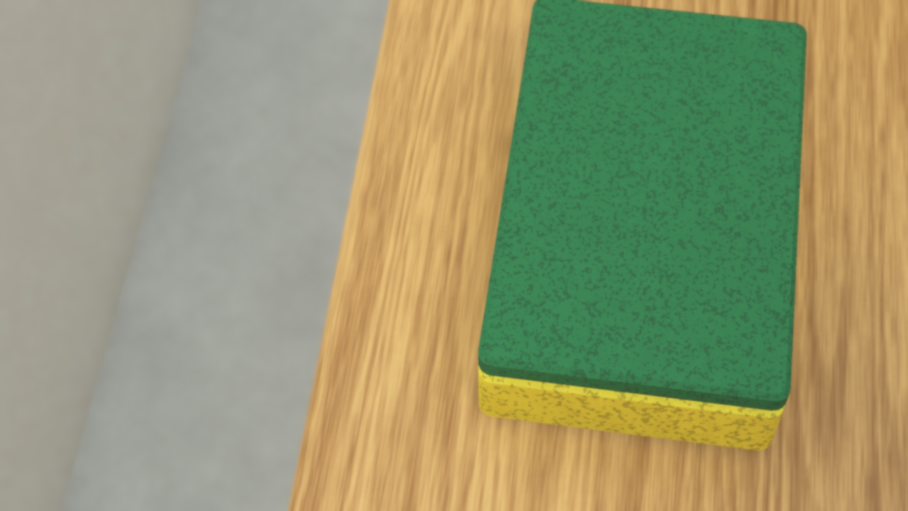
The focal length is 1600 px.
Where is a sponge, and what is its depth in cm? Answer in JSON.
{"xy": [649, 226], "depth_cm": 30.3}
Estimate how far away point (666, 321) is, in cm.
29.3
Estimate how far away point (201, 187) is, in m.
1.25
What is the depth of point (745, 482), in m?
0.30
